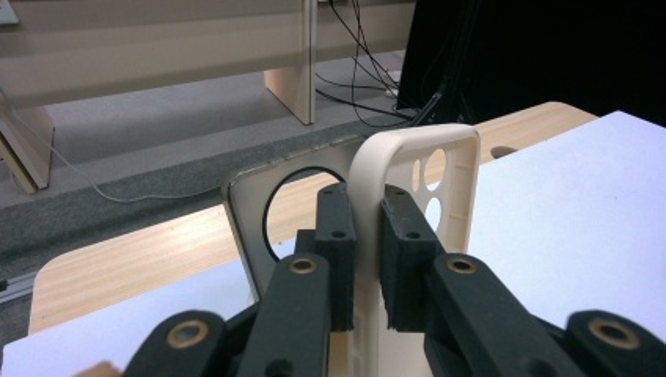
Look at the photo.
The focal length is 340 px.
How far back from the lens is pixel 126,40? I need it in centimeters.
122.6
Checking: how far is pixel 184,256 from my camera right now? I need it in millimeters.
322
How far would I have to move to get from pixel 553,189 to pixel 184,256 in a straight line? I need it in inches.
16.0
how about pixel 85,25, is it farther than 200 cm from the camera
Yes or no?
no
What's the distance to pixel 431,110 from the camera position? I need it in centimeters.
152.2
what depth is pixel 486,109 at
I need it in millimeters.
1403
